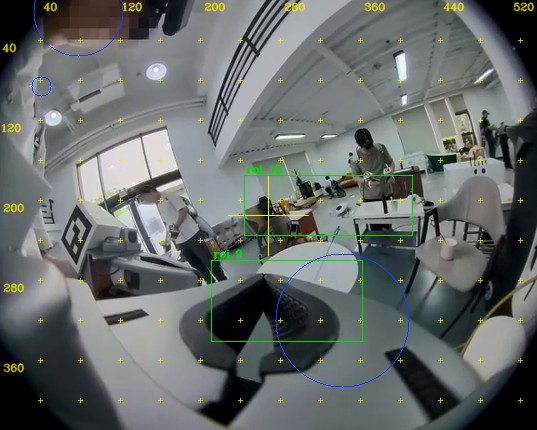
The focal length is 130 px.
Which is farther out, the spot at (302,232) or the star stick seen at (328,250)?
I think the spot at (302,232).
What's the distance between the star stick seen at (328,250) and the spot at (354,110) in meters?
Somewhere around 5.09 m.
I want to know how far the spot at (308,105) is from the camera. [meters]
Maybe 2.49 m.
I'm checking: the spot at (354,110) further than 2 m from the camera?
yes
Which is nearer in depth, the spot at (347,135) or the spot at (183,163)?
The spot at (183,163) is closest.
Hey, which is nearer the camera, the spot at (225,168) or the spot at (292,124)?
The spot at (292,124).
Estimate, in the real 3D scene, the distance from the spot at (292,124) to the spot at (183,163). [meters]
Straight line: 3.62 m.
